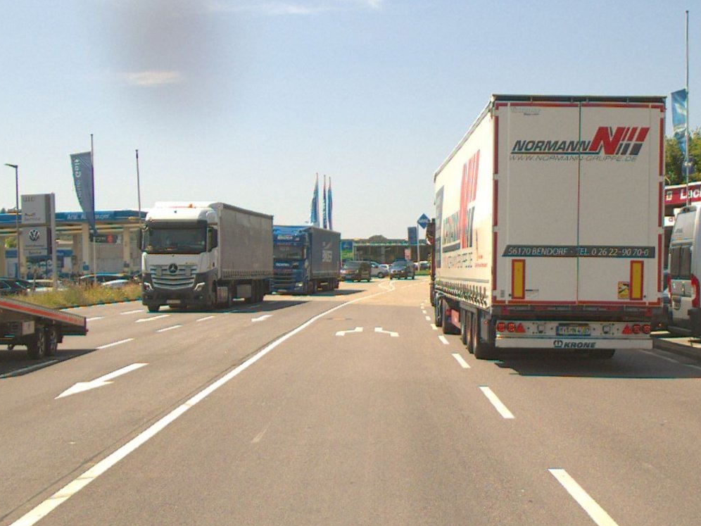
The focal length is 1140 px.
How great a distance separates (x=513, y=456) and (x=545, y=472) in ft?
2.47

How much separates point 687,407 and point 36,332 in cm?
1143

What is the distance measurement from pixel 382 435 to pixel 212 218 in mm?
32290

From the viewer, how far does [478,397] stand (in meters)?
13.8

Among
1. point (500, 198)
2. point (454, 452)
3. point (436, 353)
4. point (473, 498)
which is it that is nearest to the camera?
point (473, 498)

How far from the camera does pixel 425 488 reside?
26.7ft

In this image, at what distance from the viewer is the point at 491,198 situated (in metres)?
16.7

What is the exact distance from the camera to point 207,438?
10227 millimetres

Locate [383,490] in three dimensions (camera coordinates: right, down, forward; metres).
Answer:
(0.24, 1.53, 8.00)

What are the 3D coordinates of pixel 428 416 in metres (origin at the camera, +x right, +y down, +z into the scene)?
(0.83, 1.55, 12.07)

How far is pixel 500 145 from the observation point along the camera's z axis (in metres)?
16.3

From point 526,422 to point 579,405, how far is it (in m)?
1.50

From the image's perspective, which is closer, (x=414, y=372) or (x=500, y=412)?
(x=500, y=412)

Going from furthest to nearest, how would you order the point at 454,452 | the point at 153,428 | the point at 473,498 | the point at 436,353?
the point at 436,353, the point at 153,428, the point at 454,452, the point at 473,498

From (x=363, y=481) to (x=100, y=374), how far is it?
9545 millimetres

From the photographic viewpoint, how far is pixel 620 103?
1623 cm

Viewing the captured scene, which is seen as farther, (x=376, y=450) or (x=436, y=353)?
(x=436, y=353)

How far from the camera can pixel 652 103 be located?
642 inches

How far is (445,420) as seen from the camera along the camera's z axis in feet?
38.1

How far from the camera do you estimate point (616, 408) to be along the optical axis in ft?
41.4

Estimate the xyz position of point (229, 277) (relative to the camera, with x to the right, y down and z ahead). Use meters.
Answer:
(-4.84, 0.55, 45.45)

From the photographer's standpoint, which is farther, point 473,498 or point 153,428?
point 153,428

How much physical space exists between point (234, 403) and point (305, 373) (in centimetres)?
380
